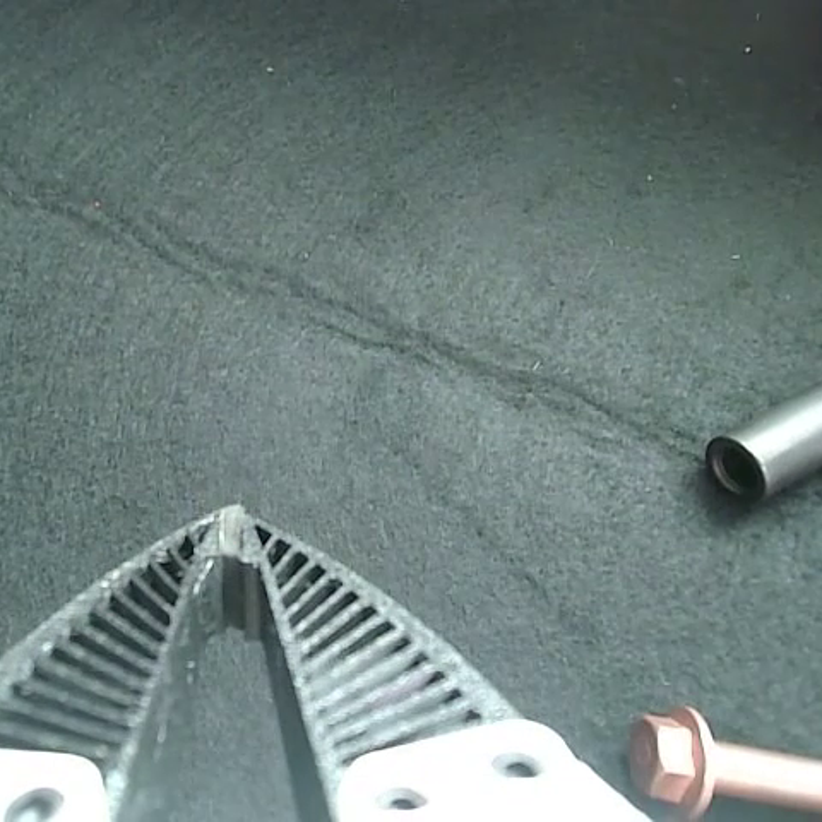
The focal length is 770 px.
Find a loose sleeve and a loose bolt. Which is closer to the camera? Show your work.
Loose sleeve: at (788, 442), depth: about 20.6 cm
Loose bolt: at (745, 769), depth: about 15.9 cm
Depths: 15.9 < 20.6
Closer: loose bolt
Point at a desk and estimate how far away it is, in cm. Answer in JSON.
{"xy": [283, 257], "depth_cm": 26.8}
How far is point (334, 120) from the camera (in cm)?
31.3
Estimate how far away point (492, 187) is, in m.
0.282
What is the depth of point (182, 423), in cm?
23.4
